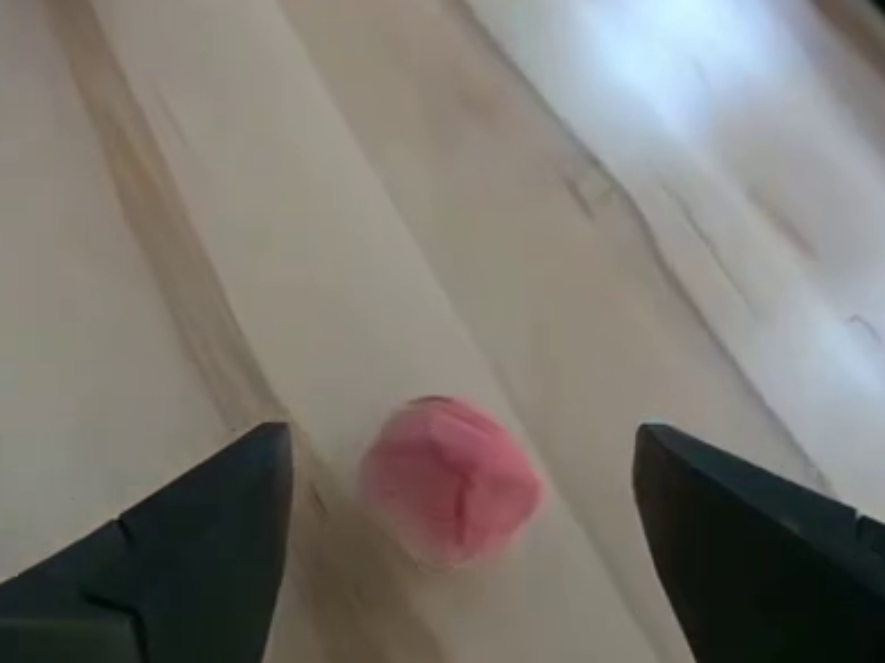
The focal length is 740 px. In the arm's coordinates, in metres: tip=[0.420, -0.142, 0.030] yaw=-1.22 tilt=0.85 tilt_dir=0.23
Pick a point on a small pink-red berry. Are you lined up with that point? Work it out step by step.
Small pink-red berry: at (452, 482)
Spot straight below the gripper: (469, 477)
Error right in the image: about -0.004 m
Error up in the image: about -0.001 m
Image right, in the arm's axes = (cos(yaw), sin(yaw)) = (cos(-1.22), sin(-1.22)) = (0.344, -0.939)
Image up, in the arm's axes = (-sin(yaw), cos(yaw)) = (0.939, 0.344)
Move = error right * image right + error up * image up = -0.004 * (0.344, -0.939) + (-0.001) * (0.939, 0.344) = (-0.002, 0.003) m
Goal = tip + move = (0.420, -0.142) + (-0.002, 0.003) = (0.418, -0.139) m
Length of the move = sqrt((-0.002)^2 + 0.003^2) = 0.004 m
Lined up (within 0.02 m)? 0.004 < 0.02, so yes
